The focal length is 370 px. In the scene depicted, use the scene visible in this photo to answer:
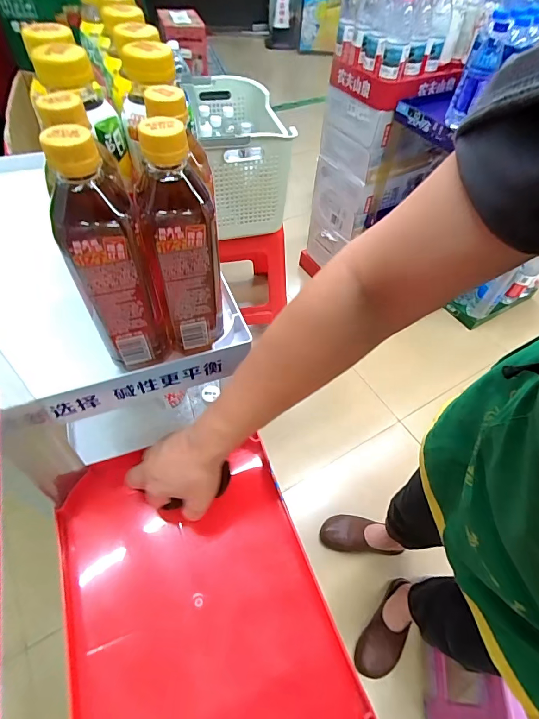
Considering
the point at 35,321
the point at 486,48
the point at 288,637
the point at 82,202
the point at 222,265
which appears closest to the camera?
the point at 82,202

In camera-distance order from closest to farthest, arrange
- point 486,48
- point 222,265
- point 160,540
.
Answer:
point 160,540 → point 486,48 → point 222,265

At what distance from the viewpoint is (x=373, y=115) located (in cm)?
106.5

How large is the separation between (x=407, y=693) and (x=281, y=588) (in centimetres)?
81.0

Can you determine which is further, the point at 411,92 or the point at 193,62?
the point at 193,62

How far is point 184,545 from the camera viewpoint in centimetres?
40.2

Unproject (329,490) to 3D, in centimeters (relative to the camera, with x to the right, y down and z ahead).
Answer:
(18.5, 40.3, 113.6)

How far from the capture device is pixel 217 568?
39.5 cm

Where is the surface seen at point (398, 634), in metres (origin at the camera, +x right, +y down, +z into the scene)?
(0.300, 0.638, 0.859)

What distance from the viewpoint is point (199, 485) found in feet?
1.160

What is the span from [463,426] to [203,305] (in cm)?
37.7

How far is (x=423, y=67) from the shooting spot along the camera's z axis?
39.65 inches

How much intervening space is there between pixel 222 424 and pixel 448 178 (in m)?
0.246

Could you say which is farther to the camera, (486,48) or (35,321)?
(486,48)

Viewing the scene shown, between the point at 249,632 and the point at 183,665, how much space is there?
67 millimetres

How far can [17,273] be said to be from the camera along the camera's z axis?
68.1cm

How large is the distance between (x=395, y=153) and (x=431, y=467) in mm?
1035

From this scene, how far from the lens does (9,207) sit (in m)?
0.631

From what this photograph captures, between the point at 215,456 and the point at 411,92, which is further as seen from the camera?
the point at 411,92

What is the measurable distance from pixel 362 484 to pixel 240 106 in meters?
1.222

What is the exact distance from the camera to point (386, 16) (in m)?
0.973

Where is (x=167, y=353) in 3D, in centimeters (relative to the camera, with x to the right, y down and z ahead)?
(-10.2, -0.6, 37.2)

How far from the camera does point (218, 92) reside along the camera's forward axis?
1120 millimetres
